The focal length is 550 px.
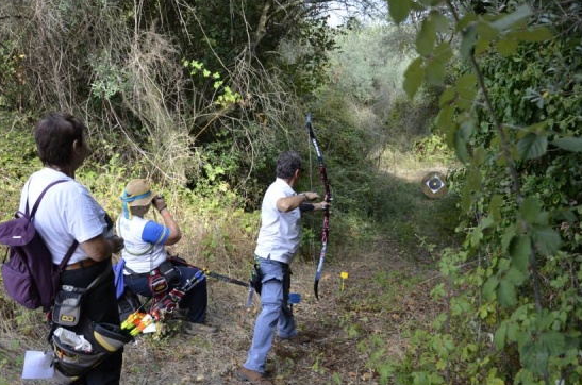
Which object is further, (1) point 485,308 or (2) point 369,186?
(2) point 369,186

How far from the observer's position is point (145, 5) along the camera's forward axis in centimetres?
823

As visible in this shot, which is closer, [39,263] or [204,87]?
[39,263]

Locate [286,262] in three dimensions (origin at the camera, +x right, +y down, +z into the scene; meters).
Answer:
(-0.04, 0.59, 4.61)

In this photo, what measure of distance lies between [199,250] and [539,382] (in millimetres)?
4965

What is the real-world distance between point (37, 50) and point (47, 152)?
5768mm

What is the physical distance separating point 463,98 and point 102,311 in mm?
2192

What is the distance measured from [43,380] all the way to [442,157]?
16.7m

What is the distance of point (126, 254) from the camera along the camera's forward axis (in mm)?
4993

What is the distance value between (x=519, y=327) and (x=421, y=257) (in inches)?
277

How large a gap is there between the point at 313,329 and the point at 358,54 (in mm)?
14757

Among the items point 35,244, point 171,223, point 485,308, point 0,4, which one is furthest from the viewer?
point 0,4

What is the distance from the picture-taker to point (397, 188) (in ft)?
42.7

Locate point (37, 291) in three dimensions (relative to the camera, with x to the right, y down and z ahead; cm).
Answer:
(-125, 49, 272)

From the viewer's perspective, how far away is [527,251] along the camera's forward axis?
1.53 m

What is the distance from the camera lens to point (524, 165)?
170 inches

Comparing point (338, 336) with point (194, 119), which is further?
point (194, 119)

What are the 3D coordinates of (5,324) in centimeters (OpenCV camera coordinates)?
(-242, 112, 467)

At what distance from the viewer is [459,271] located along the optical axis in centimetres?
392

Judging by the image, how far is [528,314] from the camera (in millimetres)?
2718

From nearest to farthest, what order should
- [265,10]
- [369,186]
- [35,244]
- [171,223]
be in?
[35,244], [171,223], [265,10], [369,186]

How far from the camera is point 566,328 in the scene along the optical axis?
127 inches

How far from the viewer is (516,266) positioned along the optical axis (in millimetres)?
1543
